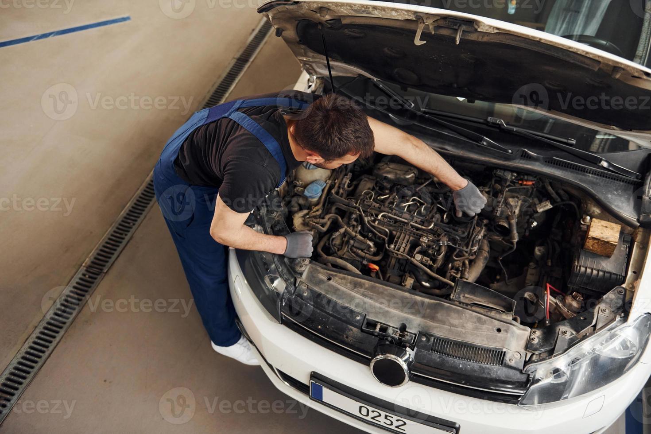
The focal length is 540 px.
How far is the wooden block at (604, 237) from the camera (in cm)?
230.7
